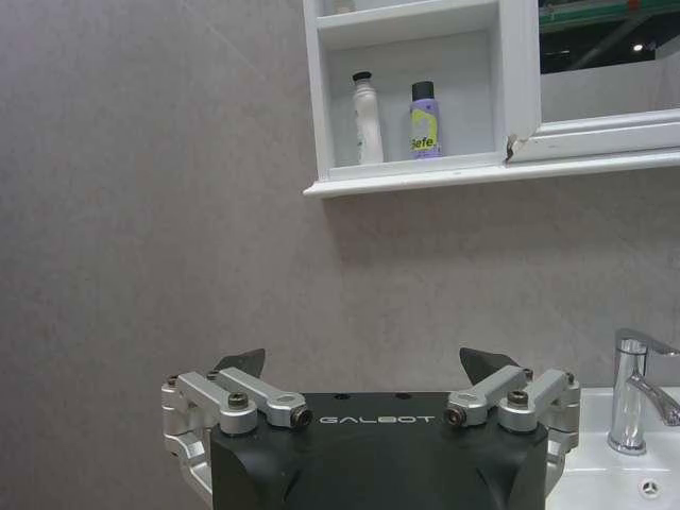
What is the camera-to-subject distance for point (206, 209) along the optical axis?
2.572 ft

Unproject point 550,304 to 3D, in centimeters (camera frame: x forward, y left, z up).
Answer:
(71.3, -35.9, -7.3)

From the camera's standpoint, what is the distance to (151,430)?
85.8 cm

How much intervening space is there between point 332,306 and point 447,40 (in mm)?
495

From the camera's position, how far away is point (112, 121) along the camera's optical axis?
783mm

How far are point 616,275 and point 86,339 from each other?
3.291 ft

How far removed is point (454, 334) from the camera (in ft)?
2.445

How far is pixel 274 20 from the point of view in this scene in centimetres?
72.1

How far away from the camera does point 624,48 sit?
0.611m

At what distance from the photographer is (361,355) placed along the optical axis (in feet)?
2.548

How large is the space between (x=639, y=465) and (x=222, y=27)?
982 mm

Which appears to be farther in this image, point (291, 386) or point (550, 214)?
point (291, 386)

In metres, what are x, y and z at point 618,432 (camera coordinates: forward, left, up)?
(0.651, -0.437, -0.270)

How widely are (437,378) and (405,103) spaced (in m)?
0.489

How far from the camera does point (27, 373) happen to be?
0.879 metres

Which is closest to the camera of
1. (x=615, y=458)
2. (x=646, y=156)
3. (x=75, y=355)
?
(x=646, y=156)

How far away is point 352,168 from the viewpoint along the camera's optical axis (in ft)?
2.076

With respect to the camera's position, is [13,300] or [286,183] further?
[13,300]

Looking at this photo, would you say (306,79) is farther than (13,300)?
No

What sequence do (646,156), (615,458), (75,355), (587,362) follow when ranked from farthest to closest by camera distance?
(75,355) → (587,362) → (615,458) → (646,156)

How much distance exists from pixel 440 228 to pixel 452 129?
169 mm

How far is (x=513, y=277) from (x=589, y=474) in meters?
0.315

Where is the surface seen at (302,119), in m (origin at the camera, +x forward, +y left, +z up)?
(0.739, 0.070, 0.252)
